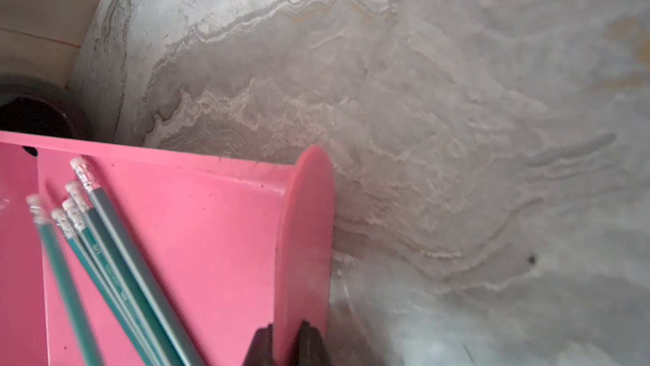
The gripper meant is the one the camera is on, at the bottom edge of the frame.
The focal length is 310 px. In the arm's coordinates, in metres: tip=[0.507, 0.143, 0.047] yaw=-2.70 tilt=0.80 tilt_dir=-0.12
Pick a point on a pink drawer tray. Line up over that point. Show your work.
Pink drawer tray: pixel (230, 223)
Spot straight below the gripper: (349, 302)
Offset right in the image ≈ -0.045 m
Offset up in the image ≈ 0.026 m
Image right, in the arm's axes = (cos(yaw), sin(yaw)) = (cos(-2.70), sin(-2.70)) = (-0.904, -0.427)
Image up, in the arm's axes = (-sin(yaw), cos(yaw)) = (0.427, -0.904)
Move = offset right × image right + offset up × image up = -0.045 × (-0.904, -0.427) + 0.026 × (0.427, -0.904) = (0.052, -0.004) m
Target = tip + move = (0.507, 0.143) + (0.052, -0.004) = (0.559, 0.139) m
Distance to move = √(0.052² + (-0.004)²) = 0.052 m
Lined up to begin with (within 0.02 m)? 0.052 ≥ 0.02, so no
